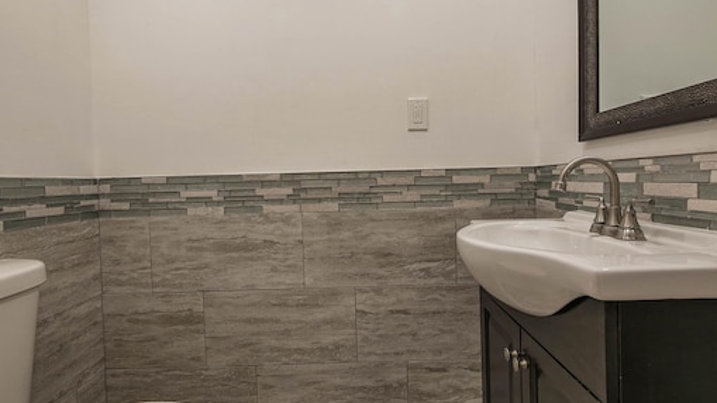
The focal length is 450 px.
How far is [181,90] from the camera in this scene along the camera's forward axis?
164 centimetres

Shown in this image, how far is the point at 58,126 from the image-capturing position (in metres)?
1.47

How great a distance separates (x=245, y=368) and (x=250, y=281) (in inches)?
12.9

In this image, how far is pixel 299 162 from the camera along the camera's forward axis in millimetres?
1651

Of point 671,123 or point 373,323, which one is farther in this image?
point 373,323

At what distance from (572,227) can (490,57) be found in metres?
0.76

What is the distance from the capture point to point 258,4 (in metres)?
1.62

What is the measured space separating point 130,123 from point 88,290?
2.04 feet

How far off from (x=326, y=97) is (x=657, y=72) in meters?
1.02

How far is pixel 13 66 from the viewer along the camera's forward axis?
4.16ft

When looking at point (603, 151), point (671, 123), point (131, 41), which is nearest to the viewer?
point (671, 123)

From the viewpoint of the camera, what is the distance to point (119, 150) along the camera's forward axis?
5.45 ft

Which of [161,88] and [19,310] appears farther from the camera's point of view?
[161,88]

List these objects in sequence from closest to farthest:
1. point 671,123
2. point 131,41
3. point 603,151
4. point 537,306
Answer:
point 537,306 → point 671,123 → point 603,151 → point 131,41

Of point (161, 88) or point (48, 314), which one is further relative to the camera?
point (161, 88)

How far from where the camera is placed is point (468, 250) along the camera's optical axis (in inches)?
37.2

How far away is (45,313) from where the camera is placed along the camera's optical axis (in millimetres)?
1379

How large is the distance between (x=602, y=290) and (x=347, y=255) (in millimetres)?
1128

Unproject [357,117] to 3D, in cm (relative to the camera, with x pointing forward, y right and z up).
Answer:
(164, 0, 31)

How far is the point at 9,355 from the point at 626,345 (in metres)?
1.24

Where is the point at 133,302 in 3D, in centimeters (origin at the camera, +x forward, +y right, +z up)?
(168, -84, -38)

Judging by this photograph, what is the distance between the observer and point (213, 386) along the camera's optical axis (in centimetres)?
168

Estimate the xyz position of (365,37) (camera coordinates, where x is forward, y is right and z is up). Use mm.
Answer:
(1622, 26, 603)
